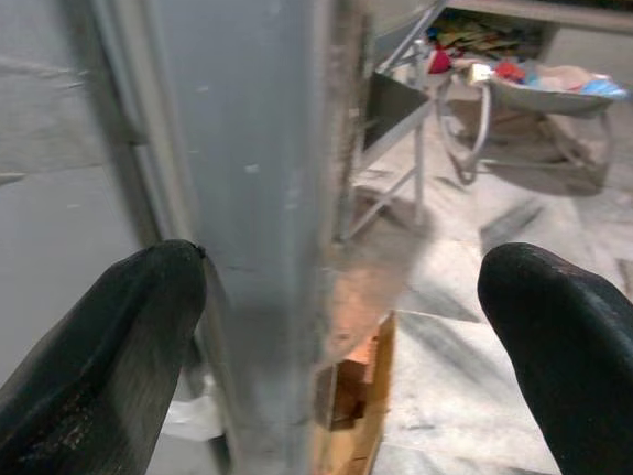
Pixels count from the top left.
Q: distance between the point at [486, 360] and the point at [251, 288] in centimetres? Reply in plain English. In the real scene, the point at [486, 360] and the point at [251, 288] are separated by 95.5 centimetres, point to point.
Would you say the point at [203, 248] or the point at [73, 74] is farther from the camera? Reply in plain English. Of the point at [203, 248] and the point at [73, 74], the more distant from the viewpoint is the point at [203, 248].
Of the point at [527, 249] and the point at [486, 360], which one is farther from the camera? Reply in plain English. Of the point at [486, 360] and the point at [527, 249], the one sitting further away is the point at [486, 360].
